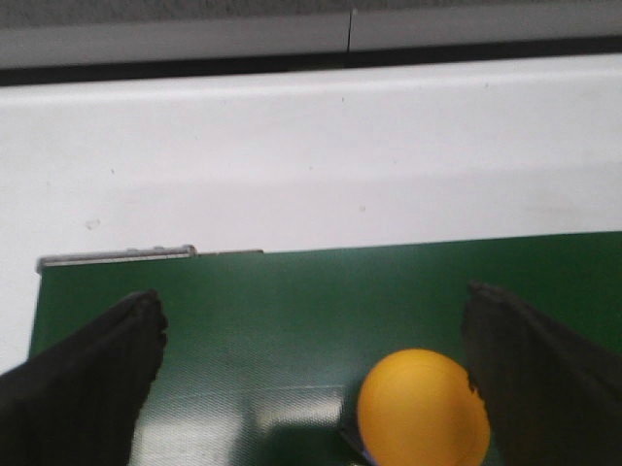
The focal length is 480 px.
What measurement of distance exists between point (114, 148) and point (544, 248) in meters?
0.282

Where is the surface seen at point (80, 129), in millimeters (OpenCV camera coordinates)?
(-168, -59, 347)

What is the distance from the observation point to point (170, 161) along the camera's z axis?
0.335m

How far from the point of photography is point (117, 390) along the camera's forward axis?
88 mm

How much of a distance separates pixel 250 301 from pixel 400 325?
2.81 inches

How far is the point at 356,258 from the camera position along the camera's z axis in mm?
233

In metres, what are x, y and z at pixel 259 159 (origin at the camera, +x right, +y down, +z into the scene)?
(-0.037, -0.037, 0.336)

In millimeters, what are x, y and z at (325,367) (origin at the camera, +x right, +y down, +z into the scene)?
(6, 70, 214)

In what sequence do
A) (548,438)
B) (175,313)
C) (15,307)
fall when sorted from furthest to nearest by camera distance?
(15,307), (175,313), (548,438)

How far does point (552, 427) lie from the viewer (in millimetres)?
79

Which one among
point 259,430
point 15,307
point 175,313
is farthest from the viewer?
point 15,307

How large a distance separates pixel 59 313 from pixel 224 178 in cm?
13.8

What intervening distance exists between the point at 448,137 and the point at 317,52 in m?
0.119

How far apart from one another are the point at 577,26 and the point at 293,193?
0.244 m

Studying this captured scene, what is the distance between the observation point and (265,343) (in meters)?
0.219

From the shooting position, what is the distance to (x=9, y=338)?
286 millimetres

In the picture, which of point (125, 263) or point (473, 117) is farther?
point (473, 117)

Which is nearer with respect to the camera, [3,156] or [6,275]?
[6,275]

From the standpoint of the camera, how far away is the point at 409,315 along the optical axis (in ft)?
0.730

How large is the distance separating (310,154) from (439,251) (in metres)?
0.135

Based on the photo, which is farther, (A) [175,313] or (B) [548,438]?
(A) [175,313]

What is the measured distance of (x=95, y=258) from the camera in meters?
0.233

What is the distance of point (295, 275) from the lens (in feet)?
0.757
